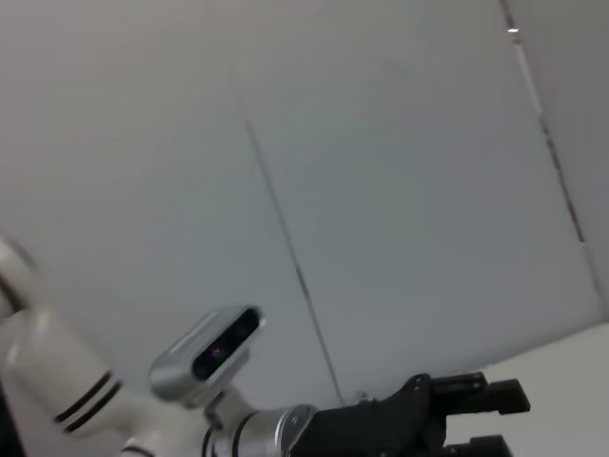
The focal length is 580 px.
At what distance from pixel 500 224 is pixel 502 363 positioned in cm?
20.1

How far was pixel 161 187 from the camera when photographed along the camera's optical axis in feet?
2.671

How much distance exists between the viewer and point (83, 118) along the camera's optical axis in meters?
0.801

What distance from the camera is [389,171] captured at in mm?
849

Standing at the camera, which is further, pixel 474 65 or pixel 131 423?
pixel 474 65

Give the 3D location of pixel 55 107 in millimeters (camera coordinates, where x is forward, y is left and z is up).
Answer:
(797, 333, 162)

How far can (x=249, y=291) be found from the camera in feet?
2.726

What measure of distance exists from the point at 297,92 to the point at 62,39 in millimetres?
322

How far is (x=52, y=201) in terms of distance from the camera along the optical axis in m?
0.799

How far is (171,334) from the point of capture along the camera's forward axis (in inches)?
32.32

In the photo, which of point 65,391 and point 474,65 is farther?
point 474,65

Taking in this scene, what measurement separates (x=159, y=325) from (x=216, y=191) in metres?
0.203

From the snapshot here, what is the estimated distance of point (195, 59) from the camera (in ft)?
2.678

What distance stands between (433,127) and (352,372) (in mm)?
375

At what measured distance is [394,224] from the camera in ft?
2.793

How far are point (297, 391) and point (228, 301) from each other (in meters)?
0.163

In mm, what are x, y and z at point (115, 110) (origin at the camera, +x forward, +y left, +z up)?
(806, 256, 160)

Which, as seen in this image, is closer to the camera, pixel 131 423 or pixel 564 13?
pixel 131 423

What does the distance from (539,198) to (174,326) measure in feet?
1.847

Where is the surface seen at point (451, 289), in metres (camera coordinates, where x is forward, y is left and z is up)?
(0.861, -0.217, -0.091)

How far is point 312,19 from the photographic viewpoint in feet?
2.735
